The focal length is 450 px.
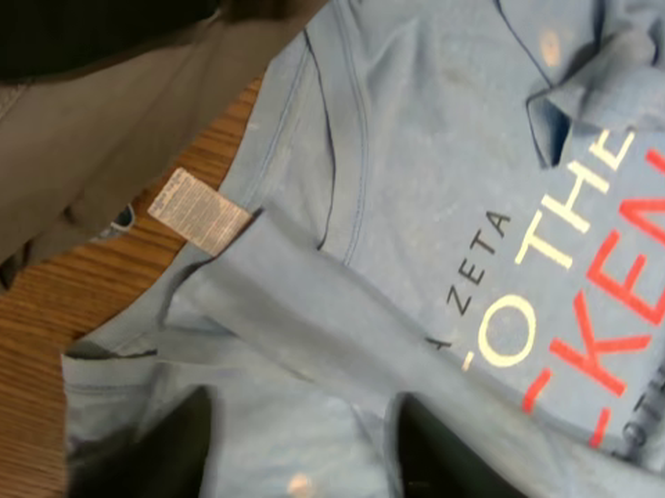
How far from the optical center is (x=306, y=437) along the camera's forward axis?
229 mm

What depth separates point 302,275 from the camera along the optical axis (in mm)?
224

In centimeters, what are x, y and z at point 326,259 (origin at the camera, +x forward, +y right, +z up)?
(22.8, -0.3, -0.5)

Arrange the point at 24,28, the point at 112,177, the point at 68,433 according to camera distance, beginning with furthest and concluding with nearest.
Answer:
1. the point at 68,433
2. the point at 112,177
3. the point at 24,28

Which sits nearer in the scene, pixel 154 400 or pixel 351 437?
pixel 154 400

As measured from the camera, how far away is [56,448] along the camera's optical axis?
205 millimetres

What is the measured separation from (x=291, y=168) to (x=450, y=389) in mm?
141

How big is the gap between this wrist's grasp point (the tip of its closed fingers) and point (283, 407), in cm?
14.0

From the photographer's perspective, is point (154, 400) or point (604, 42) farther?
point (604, 42)

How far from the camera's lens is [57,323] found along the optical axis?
0.666 feet

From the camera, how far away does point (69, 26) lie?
12.0cm

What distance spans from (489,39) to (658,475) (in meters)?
0.271

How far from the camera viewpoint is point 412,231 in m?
0.237

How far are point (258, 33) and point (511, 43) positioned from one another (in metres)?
0.142

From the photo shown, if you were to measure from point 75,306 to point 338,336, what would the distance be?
0.418 feet

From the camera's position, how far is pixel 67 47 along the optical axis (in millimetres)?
123

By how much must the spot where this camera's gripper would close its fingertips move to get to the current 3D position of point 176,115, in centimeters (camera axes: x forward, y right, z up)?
(6.6, -5.1, 8.3)

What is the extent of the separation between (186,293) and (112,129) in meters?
0.090

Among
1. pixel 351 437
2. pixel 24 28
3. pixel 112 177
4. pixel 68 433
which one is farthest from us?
pixel 351 437

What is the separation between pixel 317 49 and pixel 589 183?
0.547 feet

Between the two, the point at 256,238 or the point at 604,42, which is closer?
the point at 256,238

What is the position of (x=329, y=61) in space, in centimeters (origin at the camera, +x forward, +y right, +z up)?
(22.4, -0.2, 9.3)

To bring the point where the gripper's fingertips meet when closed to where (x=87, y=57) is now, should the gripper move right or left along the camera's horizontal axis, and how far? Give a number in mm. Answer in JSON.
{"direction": "left", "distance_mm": 66}

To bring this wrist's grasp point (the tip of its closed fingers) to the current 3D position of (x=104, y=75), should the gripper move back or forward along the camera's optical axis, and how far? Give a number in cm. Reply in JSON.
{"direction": "forward", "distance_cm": 4.1}

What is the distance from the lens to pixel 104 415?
20.4cm

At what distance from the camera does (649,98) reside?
0.223m

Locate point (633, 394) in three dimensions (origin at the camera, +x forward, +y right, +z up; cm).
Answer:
(26.9, 17.5, -8.5)
